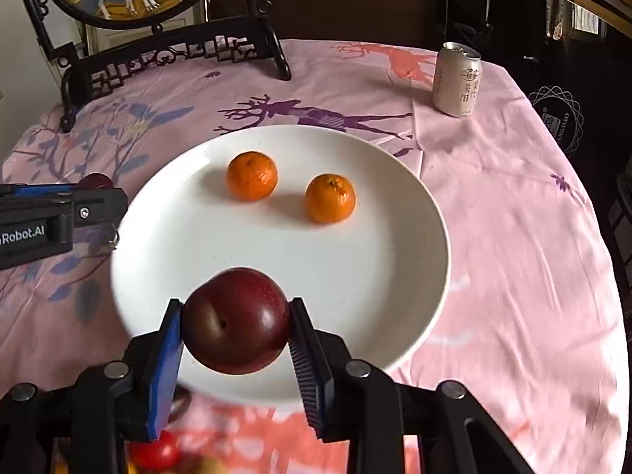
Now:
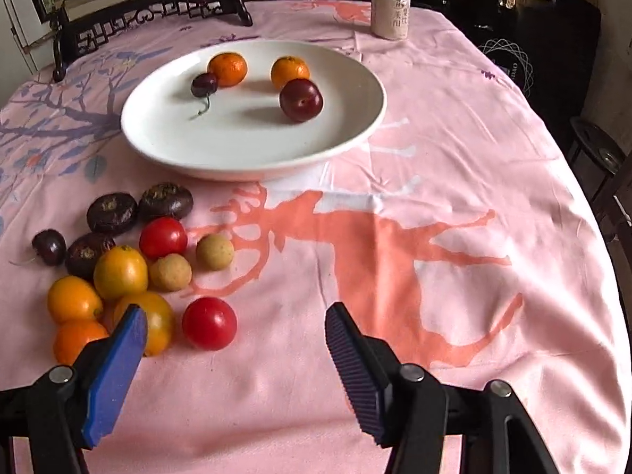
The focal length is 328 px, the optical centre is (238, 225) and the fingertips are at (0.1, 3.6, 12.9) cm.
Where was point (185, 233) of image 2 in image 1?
[180, 440]
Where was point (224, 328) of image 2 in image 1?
out of view
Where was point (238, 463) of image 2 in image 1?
out of view
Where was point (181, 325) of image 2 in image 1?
out of view
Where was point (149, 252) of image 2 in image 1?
[139, 464]
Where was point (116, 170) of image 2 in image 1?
[109, 314]
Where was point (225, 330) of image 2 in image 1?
out of view
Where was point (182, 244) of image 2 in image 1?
[175, 458]
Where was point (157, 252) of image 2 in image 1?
[147, 466]
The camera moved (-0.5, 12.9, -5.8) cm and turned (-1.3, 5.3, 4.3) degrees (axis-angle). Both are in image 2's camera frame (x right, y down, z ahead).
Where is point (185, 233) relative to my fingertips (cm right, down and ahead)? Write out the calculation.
In image 1: (180, 440)
Lens distortion: too large to triangulate
Estimated depth ≈ 21.9 cm
Right of the camera = (x - centre x) · depth / focal length = (185 - 238) · 21.9 / 328 = -3.5 cm
Down from the camera = (y - centre y) · depth / focal length = (233 - 225) · 21.9 / 328 = 0.5 cm
Offset = (right, down, depth) - fingertips = (-3.5, 0.5, 21.9) - (0.1, 3.6, 12.9) = (-3.6, -3.1, 9.0) cm
Would the fingertips close on that exact spot? no
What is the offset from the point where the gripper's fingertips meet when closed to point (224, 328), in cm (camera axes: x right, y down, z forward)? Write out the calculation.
In image 1: out of view, so can't triangulate
Estimated depth ≈ 16.8 cm
Right of the camera ≈ -0.8 cm
Down from the camera ≈ 5.5 cm
Offset = (right, down, depth) - fingertips = (-0.8, 5.5, 16.8) - (0.1, 3.6, 12.9) = (-0.9, 1.9, 3.9) cm
Would the fingertips close on that exact spot? no
